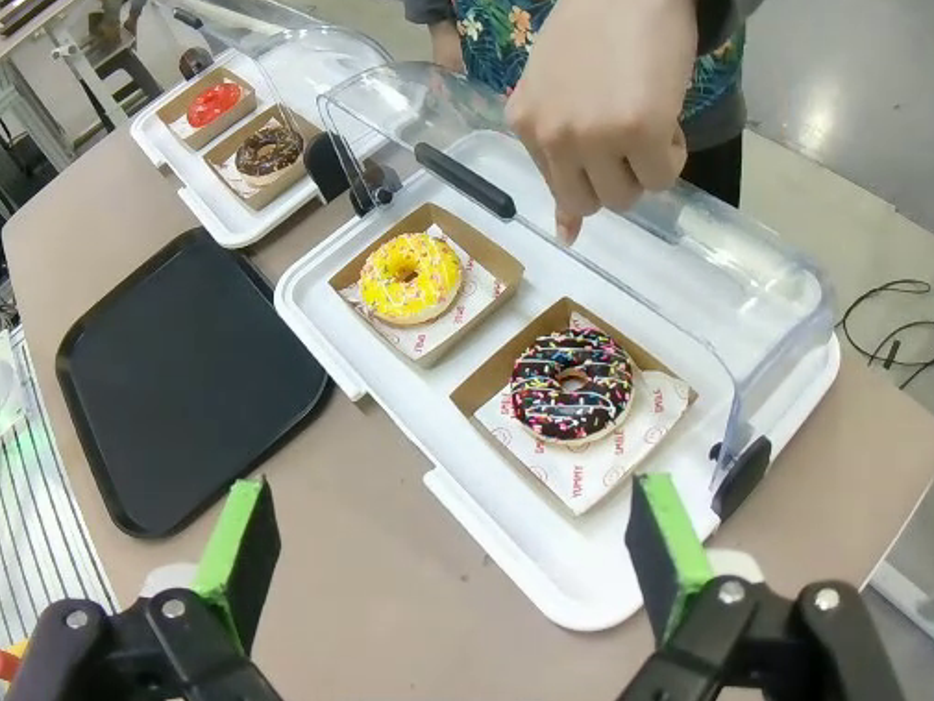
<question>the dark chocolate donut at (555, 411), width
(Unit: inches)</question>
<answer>3.4</answer>
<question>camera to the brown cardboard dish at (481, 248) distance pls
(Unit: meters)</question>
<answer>0.577</answer>
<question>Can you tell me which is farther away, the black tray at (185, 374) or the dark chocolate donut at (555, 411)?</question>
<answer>black tray</answer>
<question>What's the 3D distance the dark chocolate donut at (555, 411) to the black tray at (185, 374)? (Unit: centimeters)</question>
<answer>38.9</answer>
